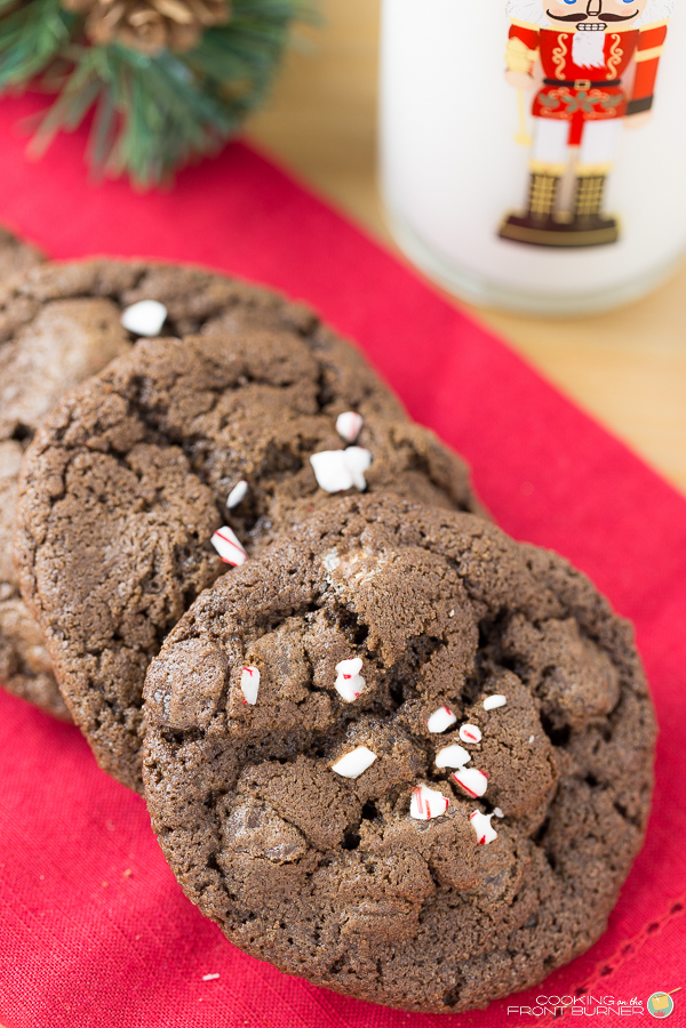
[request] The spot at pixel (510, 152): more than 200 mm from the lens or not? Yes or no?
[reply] Yes.
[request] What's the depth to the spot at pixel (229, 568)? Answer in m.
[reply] 0.248 m.
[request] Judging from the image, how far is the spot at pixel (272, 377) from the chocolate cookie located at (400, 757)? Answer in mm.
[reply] 73 mm.
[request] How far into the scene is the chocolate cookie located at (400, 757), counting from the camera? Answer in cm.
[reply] 23.6 cm.
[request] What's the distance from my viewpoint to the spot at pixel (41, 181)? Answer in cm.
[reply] 33.4 cm.
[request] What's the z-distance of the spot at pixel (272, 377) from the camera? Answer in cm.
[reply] 26.8 cm.
